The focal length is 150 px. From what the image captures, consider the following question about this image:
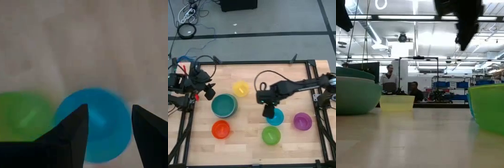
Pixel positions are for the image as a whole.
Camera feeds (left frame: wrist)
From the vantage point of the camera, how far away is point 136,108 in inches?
3.74

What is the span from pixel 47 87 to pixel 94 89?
0.276 feet

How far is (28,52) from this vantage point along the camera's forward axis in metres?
0.273

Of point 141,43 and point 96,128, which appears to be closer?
point 141,43

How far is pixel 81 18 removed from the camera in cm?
25.0

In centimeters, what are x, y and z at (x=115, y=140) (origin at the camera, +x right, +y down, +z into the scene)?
(5.8, 10.4, 27.3)

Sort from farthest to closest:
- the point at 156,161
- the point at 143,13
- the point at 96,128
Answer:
the point at 96,128 → the point at 143,13 → the point at 156,161

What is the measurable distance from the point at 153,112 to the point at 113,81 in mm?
89

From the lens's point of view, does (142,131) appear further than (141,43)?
No

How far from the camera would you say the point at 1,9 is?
26.8 centimetres

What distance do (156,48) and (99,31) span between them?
0.098 meters

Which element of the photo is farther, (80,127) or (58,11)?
(58,11)

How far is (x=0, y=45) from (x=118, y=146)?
281 millimetres

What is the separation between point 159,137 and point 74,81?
0.212m

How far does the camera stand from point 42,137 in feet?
0.213

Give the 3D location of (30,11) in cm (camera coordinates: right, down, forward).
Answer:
(-8.9, -12.2, 26.1)

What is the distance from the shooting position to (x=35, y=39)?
26.7cm

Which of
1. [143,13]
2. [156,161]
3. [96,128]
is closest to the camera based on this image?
[156,161]

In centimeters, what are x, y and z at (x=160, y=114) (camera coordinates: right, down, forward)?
(13.4, 5.3, 25.4)

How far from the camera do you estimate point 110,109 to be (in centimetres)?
26.6

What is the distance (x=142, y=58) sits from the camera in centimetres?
24.4

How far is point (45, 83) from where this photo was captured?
27.7 centimetres
